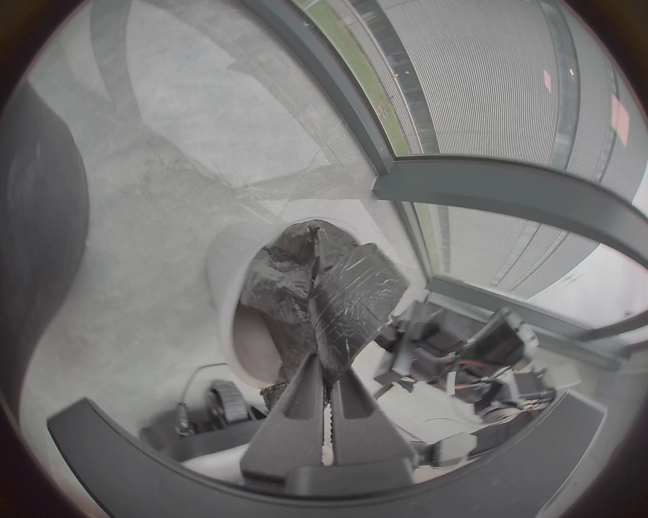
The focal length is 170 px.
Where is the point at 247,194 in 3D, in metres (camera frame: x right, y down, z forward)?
(-0.156, -0.133, 0.328)

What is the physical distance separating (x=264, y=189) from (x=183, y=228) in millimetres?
181

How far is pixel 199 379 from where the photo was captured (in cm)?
32.4

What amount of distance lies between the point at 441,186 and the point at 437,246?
2.672ft

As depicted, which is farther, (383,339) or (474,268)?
(474,268)

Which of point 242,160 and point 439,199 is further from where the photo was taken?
point 439,199

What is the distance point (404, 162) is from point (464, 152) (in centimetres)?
21.7

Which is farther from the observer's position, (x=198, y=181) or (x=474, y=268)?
(x=474, y=268)

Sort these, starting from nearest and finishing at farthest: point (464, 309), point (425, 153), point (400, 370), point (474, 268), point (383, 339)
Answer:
point (400, 370) < point (383, 339) < point (425, 153) < point (474, 268) < point (464, 309)

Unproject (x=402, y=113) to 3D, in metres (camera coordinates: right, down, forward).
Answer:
(0.235, -0.439, 0.400)

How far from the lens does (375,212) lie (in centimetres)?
66.7

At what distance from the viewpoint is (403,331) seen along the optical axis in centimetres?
17.3

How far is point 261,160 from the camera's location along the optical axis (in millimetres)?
325

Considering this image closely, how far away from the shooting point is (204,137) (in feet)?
0.778

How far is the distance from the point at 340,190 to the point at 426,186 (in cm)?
27.2

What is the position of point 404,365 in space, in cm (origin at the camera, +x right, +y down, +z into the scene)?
(7.8, 10.3, 14.4)

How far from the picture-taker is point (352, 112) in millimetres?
407

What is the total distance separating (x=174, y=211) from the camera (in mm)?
241

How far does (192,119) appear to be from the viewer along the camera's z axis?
0.209 meters

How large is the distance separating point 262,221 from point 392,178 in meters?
0.480

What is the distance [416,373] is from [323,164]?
0.485 meters

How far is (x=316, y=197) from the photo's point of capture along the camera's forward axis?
45.4 centimetres

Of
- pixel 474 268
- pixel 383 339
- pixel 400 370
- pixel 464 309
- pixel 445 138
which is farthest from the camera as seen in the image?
pixel 464 309
